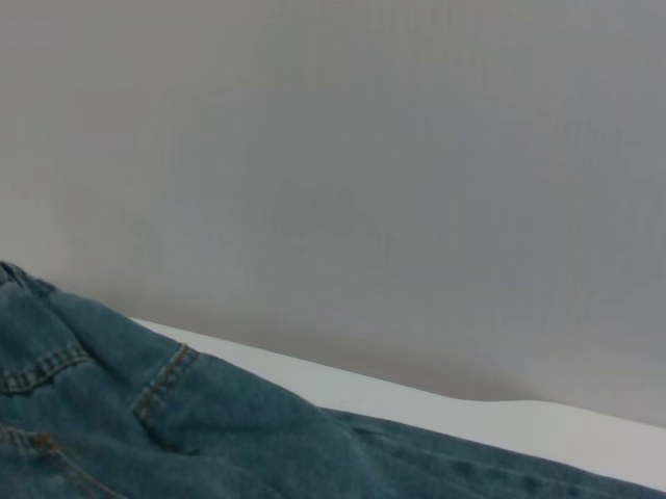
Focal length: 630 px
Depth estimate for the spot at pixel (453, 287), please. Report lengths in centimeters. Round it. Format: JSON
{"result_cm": 36}
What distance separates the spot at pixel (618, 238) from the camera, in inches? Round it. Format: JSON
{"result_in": 13}
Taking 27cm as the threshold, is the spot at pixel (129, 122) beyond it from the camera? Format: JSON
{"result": true}
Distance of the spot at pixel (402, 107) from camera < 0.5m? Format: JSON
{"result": true}
